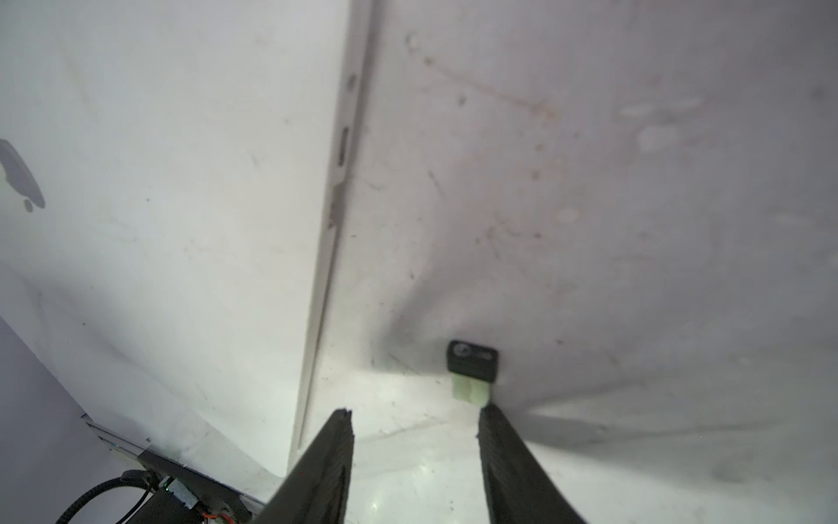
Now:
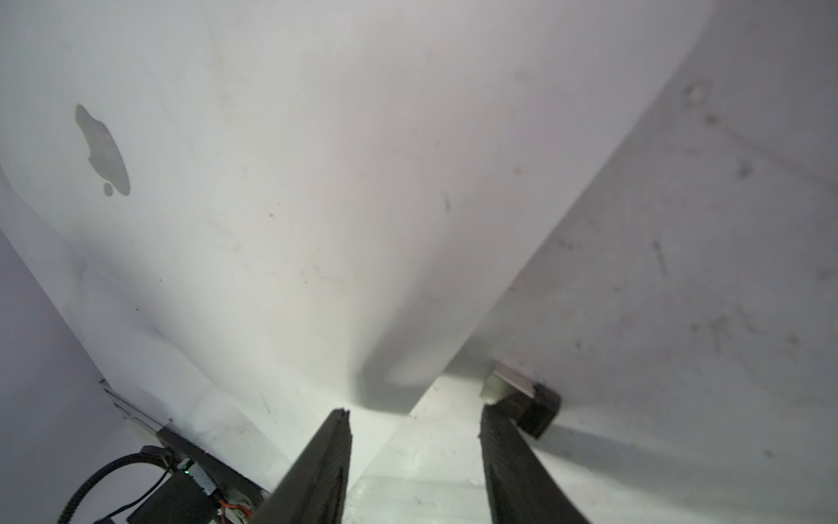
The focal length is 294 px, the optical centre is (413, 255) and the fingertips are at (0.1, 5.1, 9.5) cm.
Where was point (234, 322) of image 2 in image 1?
[157, 315]
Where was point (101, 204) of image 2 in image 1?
[26, 221]
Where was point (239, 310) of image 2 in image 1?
[157, 302]
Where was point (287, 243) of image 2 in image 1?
[168, 223]
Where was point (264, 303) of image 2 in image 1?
[171, 288]
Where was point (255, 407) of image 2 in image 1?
[200, 401]
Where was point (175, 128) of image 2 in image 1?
[58, 133]
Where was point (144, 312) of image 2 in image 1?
[91, 326]
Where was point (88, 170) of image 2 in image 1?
[9, 190]
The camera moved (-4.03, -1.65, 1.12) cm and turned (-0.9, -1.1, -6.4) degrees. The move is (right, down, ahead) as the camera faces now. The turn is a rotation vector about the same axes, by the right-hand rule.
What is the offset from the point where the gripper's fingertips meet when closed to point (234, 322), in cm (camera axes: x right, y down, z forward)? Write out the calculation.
In image 1: (157, 315)
Lens distortion: small
Corrected for the turn = (157, 315) rotated by (0.9, 1.1, 6.4) degrees = (163, 281)
Parallax in x = 163 - 234 = -71 px
Pixels from centre = 163 - 413 = -250 px
Depth = (focal length * move right - pixels from centre * move ahead) / parallax = (294 * (-4.03) - (-250) * 1.12) / (-71) = (-1184.82 - (-280)) / (-71) = -904.82 / (-71) = 12.7 cm
Right of the camera ≈ -7.8 cm
Down from the camera ≈ 2.7 cm
From the fingertips = (right, down, depth) - fingertips = (-7.8, 2.7, 12.7) - (0.1, 5.1, 9.5) = (-7.9, -2.4, 3.2) cm
Between the fingers? no
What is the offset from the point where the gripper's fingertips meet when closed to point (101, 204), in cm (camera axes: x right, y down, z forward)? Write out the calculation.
In image 1: (26, 221)
Lens distortion: small
Corrected for the turn = (26, 221) rotated by (0.9, 1.1, 6.4) degrees = (46, 175)
Parallax in x = 46 - 101 = -55 px
Pixels from centre = 46 - 413 = -367 px
Depth = (focal length * move right - pixels from centre * move ahead) / parallax = (294 * (-4.03) - (-367) * 1.12) / (-55) = (-1184.82 - (-411.04)) / (-55) = -773.78 / (-55) = 14.1 cm
Right of the camera = (x - centre x) * depth / focal length = (101 - 413) * 14.1 / 294 = -15.0 cm
Down from the camera = (y - centre y) * depth / focal length = (204 - 255) * 14.1 / 294 = -2.4 cm
From the fingertips = (right, down, depth) - fingertips = (-15.0, -2.4, 14.1) - (0.1, 5.1, 9.5) = (-15.1, -7.5, 4.6) cm
Between the fingers? no
